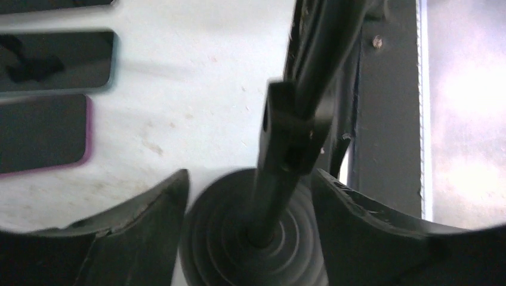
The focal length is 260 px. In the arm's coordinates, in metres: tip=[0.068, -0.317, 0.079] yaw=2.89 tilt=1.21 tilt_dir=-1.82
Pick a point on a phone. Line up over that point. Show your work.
Phone: at (45, 121)
Where the gripper would land: (252, 190)
Offset right in the picture ≈ -0.190 m
Offset up in the picture ≈ 0.062 m
Picture right, in the arm's axes = (cos(yaw), sin(yaw)) = (cos(2.89), sin(2.89)) = (-0.969, 0.249)
Picture up, in the arm's axes = (-sin(yaw), cos(yaw)) = (-0.249, -0.969)
Move = offset right × picture right + offset up × picture up = -0.190 × (-0.969, 0.249) + 0.062 × (-0.249, -0.969) = (0.169, -0.107) m
New position = tip + move = (0.068, -0.317) + (0.169, -0.107) = (0.237, -0.424) m
Length of the move = √(0.169² + (-0.107)²) = 0.200 m
Lined up already (within 0.02 m)? 0.200 ≥ 0.02, so no
